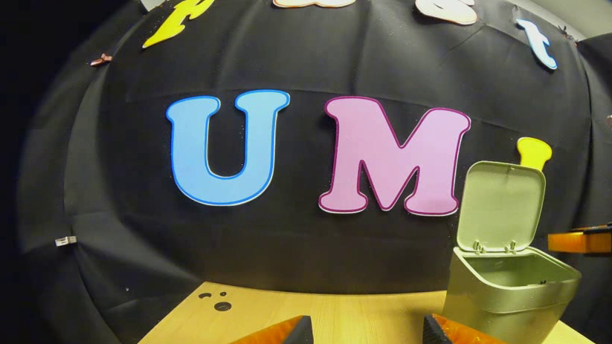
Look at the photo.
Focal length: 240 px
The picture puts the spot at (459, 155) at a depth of 49.2 cm.
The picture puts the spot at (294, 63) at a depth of 52.1 cm.
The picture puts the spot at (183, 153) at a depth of 55.5 cm.
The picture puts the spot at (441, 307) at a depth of 47.8 cm.
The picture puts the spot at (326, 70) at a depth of 51.4 cm.
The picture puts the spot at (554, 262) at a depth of 20.8 cm.
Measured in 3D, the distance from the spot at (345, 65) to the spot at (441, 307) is 76.9 cm.
